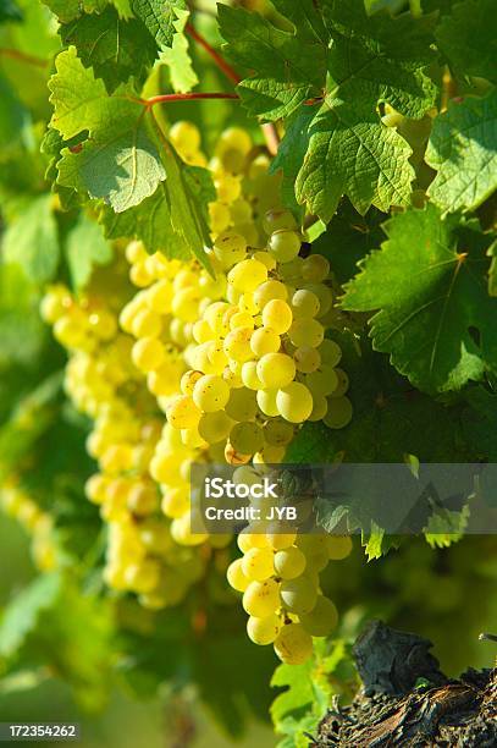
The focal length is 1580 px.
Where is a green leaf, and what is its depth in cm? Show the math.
Position in the image: (109, 139)
Opposite edges: (59, 55), (138, 203)
Size in pixels = sqrt((138 - 59)**2 + (203 - 55)**2) = 168 px
Real size ~ 7.0 cm
Distance from the camera = focal length * real size / size in pixels = 1580 * 7.0 / 168 = 65.8 cm
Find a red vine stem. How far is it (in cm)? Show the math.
Position in the image: (186, 98)
Opposite edges: (139, 100), (237, 94)
Size in pixels = sqrt((237 - 139)**2 + (100 - 94)**2) = 98 px
Real size ~ 4.3 cm
Distance from the camera = focal length * real size / size in pixels = 1580 * 4.3 / 98 = 69.3 cm
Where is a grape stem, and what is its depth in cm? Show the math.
Position in the image: (236, 80)
Opposite edges: (191, 23), (277, 149)
Size in pixels = sqrt((277 - 191)**2 + (149 - 23)**2) = 153 px
Real size ~ 7.2 cm
Distance from the camera = focal length * real size / size in pixels = 1580 * 7.2 / 153 = 74.4 cm
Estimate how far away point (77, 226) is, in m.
0.88
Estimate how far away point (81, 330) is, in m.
0.86
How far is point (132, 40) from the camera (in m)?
0.64
